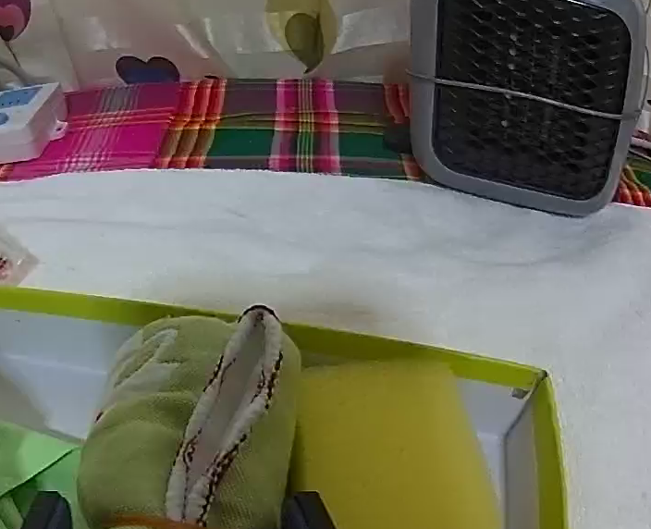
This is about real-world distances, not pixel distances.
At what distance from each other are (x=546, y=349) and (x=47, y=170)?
288mm

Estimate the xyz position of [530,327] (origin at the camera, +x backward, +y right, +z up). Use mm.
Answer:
(-215, 82, -21)

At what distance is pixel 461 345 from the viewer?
8.11 inches

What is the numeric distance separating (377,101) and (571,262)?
0.625 feet

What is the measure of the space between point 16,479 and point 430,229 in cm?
20.5

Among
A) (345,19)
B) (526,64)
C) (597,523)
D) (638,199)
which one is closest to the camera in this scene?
(597,523)

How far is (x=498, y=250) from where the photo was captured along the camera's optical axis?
0.258 metres

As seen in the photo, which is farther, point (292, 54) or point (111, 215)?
point (292, 54)

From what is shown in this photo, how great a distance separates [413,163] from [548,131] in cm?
9.0

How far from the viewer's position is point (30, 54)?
389 millimetres

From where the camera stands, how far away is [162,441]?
0.117m

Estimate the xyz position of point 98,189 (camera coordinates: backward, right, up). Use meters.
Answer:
(-0.282, -0.117, 0.042)

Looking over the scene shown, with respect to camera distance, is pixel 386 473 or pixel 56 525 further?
pixel 386 473

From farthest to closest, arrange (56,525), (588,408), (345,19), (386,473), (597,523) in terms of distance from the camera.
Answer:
(345,19) > (588,408) > (597,523) > (386,473) > (56,525)

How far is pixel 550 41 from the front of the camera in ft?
0.778

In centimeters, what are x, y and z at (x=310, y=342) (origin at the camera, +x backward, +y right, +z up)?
(-15.9, -0.4, -2.2)

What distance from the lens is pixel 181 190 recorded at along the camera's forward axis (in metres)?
0.283

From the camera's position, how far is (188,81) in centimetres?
40.5

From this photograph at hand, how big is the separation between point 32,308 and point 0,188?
6.15 inches

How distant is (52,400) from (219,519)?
0.093m

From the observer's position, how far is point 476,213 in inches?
11.08

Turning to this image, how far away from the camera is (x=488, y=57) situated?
9.88 inches
